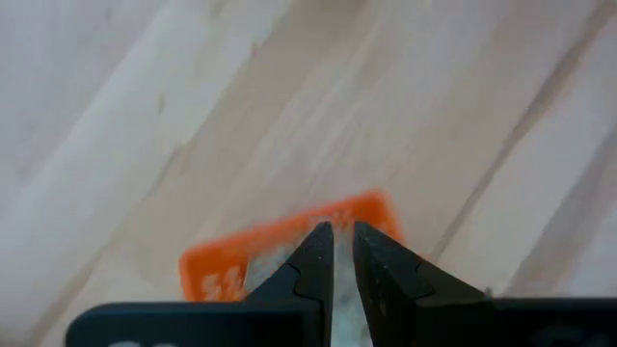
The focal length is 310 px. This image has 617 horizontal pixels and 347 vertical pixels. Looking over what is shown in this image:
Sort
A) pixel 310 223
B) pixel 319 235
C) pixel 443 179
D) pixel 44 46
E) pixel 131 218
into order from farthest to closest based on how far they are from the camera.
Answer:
1. pixel 44 46
2. pixel 131 218
3. pixel 443 179
4. pixel 310 223
5. pixel 319 235

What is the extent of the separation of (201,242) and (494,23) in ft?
0.851

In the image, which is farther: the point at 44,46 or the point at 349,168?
the point at 44,46

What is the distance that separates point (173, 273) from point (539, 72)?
28.9 centimetres

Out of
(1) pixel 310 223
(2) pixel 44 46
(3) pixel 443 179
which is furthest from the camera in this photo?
(2) pixel 44 46

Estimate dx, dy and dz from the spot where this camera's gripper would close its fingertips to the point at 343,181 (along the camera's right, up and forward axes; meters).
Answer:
(0.012, 0.016, 0.106)

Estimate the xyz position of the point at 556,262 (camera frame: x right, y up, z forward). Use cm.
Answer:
(15.1, -5.3, 18.9)

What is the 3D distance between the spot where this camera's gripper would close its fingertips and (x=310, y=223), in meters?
0.071

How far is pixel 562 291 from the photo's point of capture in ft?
0.611

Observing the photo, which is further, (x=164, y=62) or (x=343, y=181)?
(x=164, y=62)

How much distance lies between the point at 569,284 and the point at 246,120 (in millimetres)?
235

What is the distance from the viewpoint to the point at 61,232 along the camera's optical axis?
0.783 ft

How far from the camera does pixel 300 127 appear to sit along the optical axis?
0.226m

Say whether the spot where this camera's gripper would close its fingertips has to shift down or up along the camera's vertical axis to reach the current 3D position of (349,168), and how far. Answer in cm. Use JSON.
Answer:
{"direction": "up", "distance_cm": 2.5}

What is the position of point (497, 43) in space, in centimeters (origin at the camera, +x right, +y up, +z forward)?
(13.1, 9.3, 21.6)

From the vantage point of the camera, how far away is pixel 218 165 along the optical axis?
0.230 meters

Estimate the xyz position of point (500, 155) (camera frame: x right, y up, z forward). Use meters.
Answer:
(0.125, 0.014, 0.204)

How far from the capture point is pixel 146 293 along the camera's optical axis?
222mm

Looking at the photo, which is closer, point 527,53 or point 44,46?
point 527,53

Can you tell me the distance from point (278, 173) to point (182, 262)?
3.46 inches

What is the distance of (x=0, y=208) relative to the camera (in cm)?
24.9

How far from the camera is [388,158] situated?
0.214 m

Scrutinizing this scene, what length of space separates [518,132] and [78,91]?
0.338 meters

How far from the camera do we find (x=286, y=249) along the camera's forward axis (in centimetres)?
19.9

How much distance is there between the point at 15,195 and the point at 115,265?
10.9cm

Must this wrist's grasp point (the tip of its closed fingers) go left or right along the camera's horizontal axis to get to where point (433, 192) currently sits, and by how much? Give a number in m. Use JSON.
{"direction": "right", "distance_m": 0.071}

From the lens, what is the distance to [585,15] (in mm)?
211
